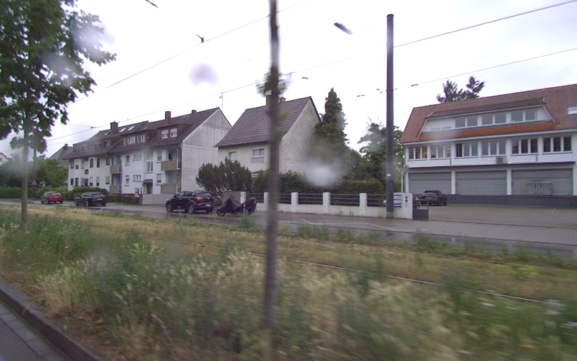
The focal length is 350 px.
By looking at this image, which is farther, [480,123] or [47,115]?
[480,123]

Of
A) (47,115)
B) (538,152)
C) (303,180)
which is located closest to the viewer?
(47,115)

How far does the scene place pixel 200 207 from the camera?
941 inches

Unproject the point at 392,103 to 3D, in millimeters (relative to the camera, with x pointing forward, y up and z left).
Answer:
(19693, 4152, -5725)

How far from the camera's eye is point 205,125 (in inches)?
1682

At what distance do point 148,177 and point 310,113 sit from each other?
23.3 m

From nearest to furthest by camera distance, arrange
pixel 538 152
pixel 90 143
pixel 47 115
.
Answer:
pixel 47 115
pixel 538 152
pixel 90 143

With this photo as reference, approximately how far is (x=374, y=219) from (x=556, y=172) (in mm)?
27559

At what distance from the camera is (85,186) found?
5440 centimetres

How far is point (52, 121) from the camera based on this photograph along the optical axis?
7320mm

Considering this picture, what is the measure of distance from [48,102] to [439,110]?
4655cm

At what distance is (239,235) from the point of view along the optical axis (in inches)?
480

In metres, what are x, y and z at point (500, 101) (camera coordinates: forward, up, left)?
(42.32, 8.98, -24.54)

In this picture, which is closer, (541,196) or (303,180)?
(303,180)

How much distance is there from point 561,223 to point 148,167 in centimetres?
4193

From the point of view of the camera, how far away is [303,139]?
34038mm

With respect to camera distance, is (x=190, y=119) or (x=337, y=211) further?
(x=190, y=119)

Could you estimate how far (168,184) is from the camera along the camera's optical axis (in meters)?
42.1

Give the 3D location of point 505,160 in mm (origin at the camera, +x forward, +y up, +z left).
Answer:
(38316, 2084, -22752)

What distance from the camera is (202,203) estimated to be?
78.9 ft

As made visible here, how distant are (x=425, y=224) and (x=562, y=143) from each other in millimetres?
34880

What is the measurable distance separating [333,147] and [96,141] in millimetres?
43068

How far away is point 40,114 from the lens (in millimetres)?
6840
